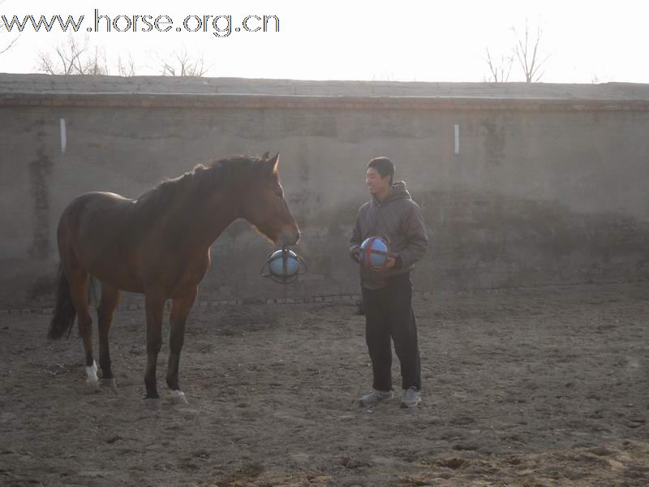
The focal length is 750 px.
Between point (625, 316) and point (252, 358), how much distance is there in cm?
513

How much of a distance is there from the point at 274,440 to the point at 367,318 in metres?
1.30

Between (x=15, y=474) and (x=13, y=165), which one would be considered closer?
(x=15, y=474)

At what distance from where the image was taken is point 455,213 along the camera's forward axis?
40.8 ft

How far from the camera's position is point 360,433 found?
16.4 feet

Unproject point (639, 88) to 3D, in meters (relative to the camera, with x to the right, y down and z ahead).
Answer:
(6.31, -3.09, 15.10)

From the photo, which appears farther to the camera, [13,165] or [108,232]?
[13,165]

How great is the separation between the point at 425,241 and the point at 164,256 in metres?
2.04

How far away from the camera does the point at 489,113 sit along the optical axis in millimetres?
12562

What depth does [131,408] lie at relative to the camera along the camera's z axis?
5.84 m

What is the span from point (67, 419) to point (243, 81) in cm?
944

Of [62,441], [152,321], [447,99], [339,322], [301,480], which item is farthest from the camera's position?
[447,99]

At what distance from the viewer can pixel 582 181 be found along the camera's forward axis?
42.6 feet

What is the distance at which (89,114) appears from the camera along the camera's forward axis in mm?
11164

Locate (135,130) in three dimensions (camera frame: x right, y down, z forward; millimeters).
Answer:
(-2840, -1696, 11312)

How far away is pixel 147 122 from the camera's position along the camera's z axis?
11344 mm

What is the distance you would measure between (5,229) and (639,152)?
10.5 metres

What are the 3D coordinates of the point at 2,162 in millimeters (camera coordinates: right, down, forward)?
(-4667, -1168, 10922)

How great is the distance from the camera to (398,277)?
5609mm

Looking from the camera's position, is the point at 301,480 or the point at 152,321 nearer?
the point at 301,480

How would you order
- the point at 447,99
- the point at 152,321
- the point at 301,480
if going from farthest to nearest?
the point at 447,99 → the point at 152,321 → the point at 301,480

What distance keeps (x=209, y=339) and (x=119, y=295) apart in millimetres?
2049

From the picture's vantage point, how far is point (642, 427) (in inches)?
195
